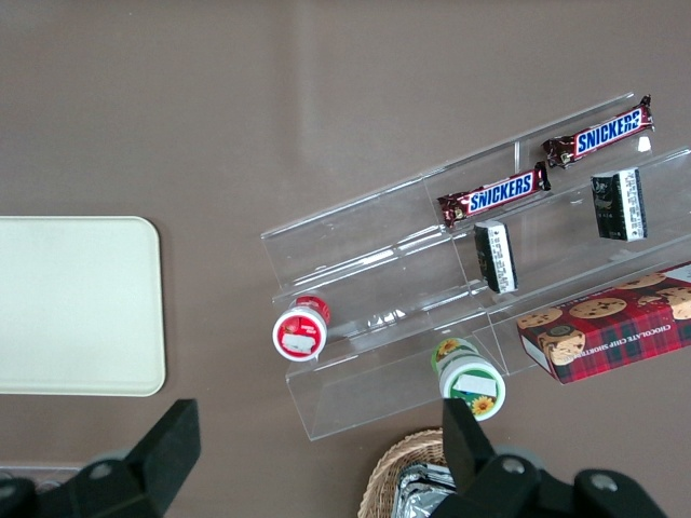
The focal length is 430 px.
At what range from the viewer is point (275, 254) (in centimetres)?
58.6

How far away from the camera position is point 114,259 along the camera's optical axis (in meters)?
0.598

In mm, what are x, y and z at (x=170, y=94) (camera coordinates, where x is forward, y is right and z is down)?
(570, -241, -214)

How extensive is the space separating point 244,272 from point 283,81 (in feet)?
0.853

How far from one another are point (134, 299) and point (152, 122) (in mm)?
244

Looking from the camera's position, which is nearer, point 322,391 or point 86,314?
point 322,391

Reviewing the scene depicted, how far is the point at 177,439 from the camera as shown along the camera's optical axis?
0.124 m

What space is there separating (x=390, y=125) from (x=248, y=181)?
0.203m

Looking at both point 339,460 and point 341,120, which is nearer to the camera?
point 341,120

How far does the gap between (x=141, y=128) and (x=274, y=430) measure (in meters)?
0.457

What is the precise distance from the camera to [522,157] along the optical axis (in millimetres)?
557

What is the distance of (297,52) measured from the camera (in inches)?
21.88

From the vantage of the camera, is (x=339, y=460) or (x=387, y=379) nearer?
(x=387, y=379)

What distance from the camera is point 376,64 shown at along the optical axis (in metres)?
0.553

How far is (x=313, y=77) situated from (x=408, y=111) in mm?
132

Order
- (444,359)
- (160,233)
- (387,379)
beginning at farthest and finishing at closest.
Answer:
(160,233)
(387,379)
(444,359)

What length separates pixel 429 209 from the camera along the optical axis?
0.573 meters

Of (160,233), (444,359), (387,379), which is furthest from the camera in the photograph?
(160,233)

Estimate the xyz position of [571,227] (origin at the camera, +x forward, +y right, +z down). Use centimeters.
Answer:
(56.8, 29.0, -3.8)

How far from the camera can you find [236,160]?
57.5cm

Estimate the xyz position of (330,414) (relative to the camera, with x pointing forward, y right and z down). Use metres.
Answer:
(0.501, -0.025, 0.186)

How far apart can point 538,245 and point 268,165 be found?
37.6cm

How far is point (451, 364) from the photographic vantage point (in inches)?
14.34
